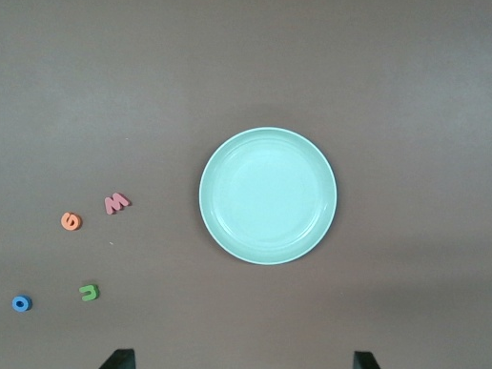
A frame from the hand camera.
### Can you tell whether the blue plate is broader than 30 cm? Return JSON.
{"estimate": false}

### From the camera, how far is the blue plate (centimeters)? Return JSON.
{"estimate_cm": 55.3}

